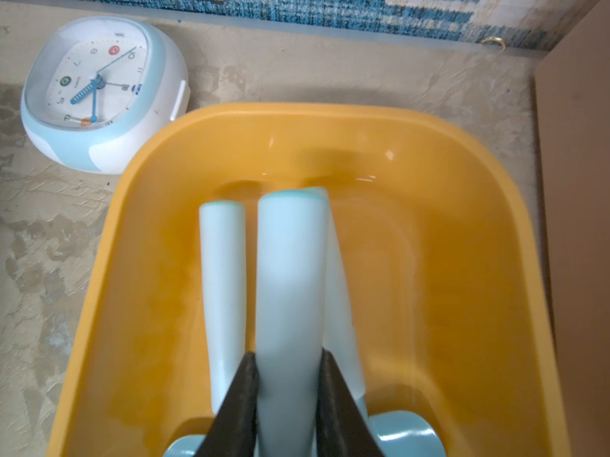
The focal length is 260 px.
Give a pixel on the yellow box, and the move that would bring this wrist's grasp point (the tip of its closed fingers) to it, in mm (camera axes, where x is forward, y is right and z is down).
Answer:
(458, 237), offset (39, 82, -46)

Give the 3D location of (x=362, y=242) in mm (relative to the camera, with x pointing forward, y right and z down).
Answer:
(164, 35, 8)

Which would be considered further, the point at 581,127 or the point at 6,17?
the point at 6,17

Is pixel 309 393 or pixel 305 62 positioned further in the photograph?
pixel 305 62

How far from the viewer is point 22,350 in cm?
14.7

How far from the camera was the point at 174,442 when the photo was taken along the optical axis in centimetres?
12.9

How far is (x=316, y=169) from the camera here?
0.151 metres

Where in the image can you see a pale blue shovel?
(290, 276)

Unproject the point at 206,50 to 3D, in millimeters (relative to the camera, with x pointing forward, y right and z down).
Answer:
(203, -81, -136)

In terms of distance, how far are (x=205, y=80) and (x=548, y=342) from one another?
239 mm

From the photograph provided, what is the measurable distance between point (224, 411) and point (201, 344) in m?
0.090

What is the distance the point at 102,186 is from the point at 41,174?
0.164 feet

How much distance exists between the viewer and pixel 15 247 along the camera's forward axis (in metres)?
0.162

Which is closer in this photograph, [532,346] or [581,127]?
[532,346]

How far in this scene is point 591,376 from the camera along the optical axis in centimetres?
13.2

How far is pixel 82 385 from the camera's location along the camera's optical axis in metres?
0.087

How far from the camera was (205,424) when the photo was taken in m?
0.137

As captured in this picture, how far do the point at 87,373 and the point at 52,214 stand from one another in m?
0.140

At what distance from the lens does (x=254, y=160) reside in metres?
0.143
